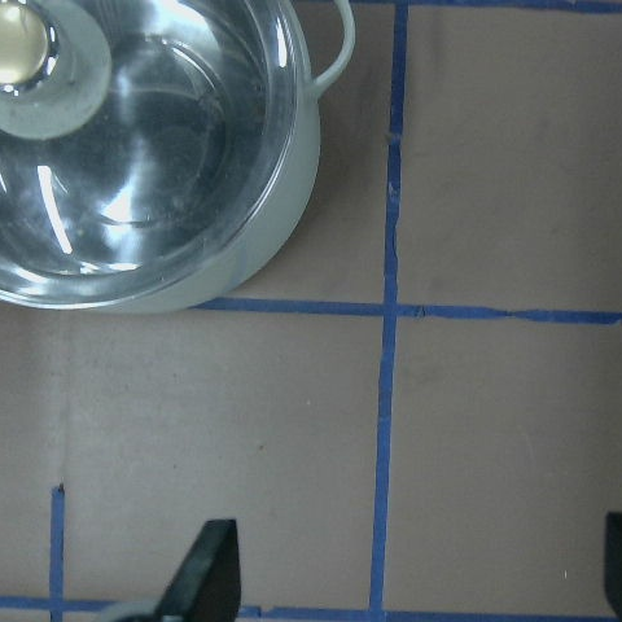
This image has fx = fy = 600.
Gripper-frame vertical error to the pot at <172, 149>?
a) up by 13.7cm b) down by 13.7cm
a

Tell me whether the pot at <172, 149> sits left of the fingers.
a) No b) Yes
b

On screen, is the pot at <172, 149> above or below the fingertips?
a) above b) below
a

